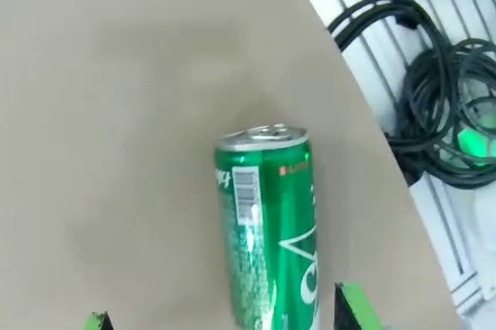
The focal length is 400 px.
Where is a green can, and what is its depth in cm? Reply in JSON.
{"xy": [265, 165], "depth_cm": 18.9}
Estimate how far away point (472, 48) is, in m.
0.32
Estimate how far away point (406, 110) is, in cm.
36.3
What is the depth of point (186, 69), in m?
0.23
